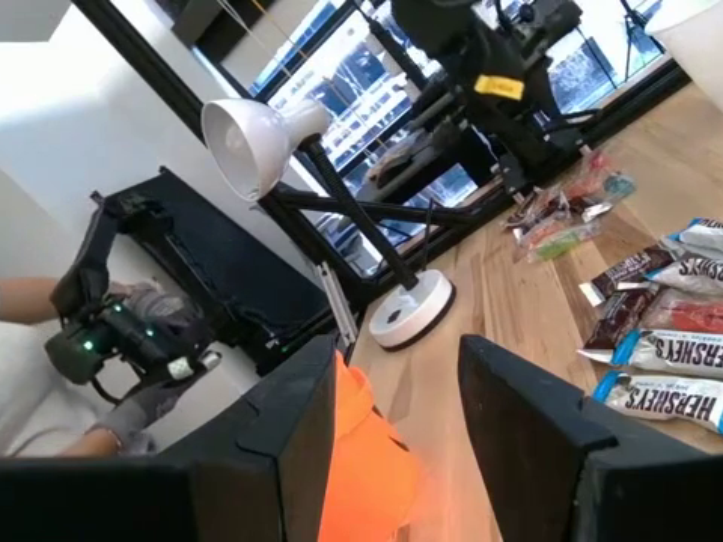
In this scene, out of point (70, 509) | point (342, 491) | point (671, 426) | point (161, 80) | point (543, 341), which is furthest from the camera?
point (161, 80)

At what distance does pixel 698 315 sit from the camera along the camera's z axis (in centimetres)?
32.0

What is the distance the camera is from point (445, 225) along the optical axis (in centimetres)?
81.1

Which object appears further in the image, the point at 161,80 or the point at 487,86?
the point at 161,80

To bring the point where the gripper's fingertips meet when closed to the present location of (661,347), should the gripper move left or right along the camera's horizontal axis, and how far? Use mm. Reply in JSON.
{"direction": "right", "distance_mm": 183}

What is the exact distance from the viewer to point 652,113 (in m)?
0.641

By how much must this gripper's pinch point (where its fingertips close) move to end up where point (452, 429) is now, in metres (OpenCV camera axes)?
(0.070, 0.119, 0.318)

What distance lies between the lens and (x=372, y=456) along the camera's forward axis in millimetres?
376

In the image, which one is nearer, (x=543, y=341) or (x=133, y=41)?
(x=543, y=341)

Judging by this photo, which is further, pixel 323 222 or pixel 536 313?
pixel 323 222

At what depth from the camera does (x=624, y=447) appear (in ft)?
0.198

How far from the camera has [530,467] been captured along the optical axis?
0.240ft

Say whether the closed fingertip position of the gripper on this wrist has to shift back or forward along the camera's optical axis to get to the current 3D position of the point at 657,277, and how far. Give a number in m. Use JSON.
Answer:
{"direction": "forward", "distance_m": 0.256}

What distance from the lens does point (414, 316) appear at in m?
0.640

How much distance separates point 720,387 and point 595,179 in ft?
1.276

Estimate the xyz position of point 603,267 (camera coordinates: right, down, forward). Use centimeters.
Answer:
(21.7, -0.3, 44.5)

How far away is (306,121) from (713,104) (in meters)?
0.457

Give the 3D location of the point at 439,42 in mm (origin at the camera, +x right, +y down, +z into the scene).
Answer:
(69, -203, 438)

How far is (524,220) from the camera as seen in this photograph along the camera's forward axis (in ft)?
2.151

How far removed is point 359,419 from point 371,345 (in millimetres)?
355

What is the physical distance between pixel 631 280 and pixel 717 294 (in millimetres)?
72

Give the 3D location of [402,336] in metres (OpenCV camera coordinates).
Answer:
(0.054, 0.086, 0.650)

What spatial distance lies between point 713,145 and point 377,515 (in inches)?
18.15

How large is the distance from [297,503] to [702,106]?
2.195 ft

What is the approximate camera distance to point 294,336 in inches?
43.32

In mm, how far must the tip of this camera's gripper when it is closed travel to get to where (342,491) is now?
294

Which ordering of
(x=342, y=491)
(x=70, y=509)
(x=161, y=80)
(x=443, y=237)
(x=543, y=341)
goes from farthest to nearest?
(x=443, y=237)
(x=161, y=80)
(x=543, y=341)
(x=342, y=491)
(x=70, y=509)
